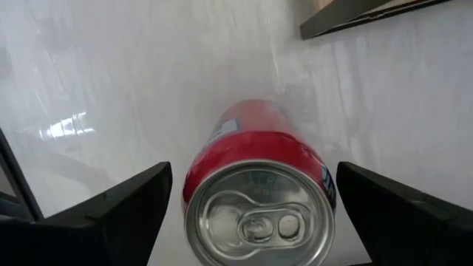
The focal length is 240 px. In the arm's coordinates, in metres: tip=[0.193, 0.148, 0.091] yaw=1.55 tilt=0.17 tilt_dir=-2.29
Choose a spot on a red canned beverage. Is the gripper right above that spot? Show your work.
Red canned beverage: pixel (259, 193)
Spot straight below the gripper: (257, 174)
Error right in the image ≈ 0.001 m
Error up in the image ≈ 0.003 m
Image right, in the arm's axes = (cos(yaw), sin(yaw)) = (cos(1.55), sin(1.55)) = (0.021, 1.000)
Image up, in the arm's axes = (-sin(yaw), cos(yaw)) = (-1.000, 0.021)
Move = error right * image right + error up * image up = 0.001 * (0.021, 1.000) + 0.003 * (-1.000, 0.021) = (-0.003, 0.001) m
New position = tip + move = (0.193, 0.148) + (-0.003, 0.001) = (0.190, 0.149) m
Length of the move = sqrt((-0.003)^2 + 0.001^2) = 0.003 m
Lined up (within 0.02 m)? 0.003 < 0.02, so yes
